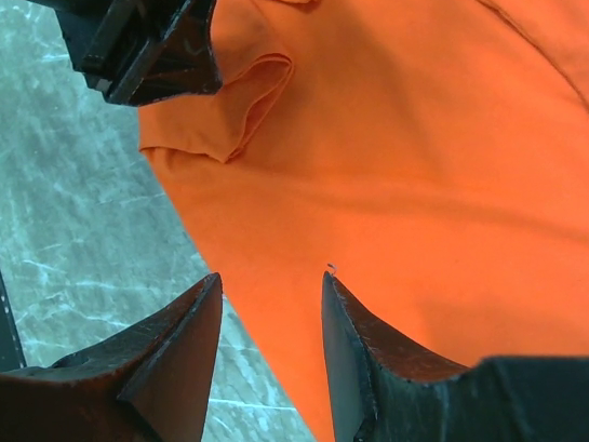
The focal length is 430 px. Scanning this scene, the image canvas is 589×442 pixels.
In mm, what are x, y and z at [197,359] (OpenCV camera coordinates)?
(-26, 36, 110)

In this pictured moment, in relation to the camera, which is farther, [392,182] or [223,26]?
[223,26]

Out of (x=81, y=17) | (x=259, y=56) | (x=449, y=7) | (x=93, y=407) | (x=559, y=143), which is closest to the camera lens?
(x=93, y=407)

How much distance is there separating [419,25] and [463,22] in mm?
25

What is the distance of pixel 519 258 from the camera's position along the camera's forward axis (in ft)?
0.810

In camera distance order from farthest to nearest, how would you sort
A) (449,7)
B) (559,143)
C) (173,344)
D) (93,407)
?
1. (449,7)
2. (559,143)
3. (173,344)
4. (93,407)

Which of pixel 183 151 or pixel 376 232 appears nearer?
pixel 376 232

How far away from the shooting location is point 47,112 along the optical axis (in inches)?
14.57

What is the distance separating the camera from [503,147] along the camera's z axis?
25.2 cm

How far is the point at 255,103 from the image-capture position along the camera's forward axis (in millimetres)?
296

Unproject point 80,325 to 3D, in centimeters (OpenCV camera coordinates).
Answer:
(-18.1, 8.8, 35.0)

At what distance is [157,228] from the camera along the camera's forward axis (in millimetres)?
329

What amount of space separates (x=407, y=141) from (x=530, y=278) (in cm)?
10.8

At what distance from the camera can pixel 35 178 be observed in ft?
1.220

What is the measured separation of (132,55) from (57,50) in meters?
0.219

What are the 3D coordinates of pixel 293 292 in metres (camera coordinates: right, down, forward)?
(-0.001, 0.049, 0.289)

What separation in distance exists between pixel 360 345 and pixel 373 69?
0.759 feet

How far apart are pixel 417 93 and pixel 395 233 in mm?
89

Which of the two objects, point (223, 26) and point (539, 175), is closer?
point (539, 175)

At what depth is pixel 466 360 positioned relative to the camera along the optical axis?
0.255m

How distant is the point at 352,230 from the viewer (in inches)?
10.94

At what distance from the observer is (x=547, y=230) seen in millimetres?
243

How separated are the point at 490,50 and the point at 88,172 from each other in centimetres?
31.2
